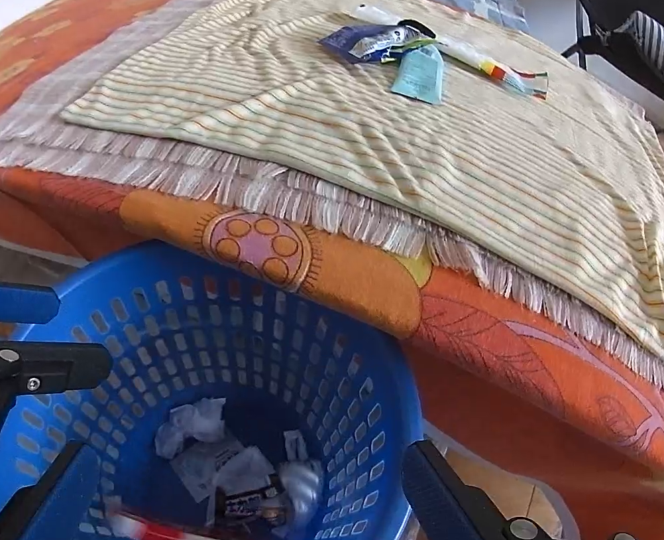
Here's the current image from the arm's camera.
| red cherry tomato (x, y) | not visible |
